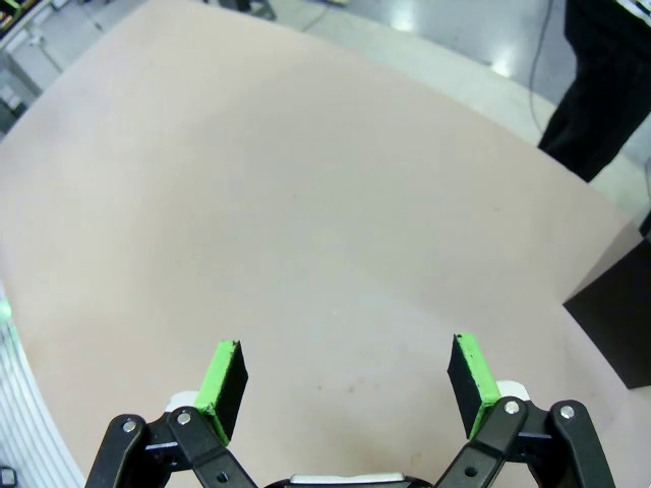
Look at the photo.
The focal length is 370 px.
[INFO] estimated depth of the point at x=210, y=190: 15.6 inches
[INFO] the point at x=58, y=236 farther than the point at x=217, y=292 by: 3.2 inches
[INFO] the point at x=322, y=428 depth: 11.1 inches
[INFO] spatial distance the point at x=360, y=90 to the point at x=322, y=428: 14.4 inches
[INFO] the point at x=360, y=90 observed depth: 16.3 inches
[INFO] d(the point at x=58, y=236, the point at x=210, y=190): 10.0 inches
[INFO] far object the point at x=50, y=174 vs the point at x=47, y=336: the point at x=50, y=174
